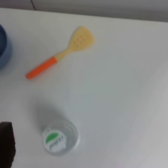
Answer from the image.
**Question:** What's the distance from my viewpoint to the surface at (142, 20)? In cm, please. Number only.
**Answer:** 52.8

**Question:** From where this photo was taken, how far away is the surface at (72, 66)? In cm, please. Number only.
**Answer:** 49.9

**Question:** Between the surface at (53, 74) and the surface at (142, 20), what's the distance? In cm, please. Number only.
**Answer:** 26.1

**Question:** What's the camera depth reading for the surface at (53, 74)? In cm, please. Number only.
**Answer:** 49.4

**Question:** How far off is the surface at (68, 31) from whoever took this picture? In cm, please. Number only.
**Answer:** 51.8

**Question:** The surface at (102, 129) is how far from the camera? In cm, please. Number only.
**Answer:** 47.0

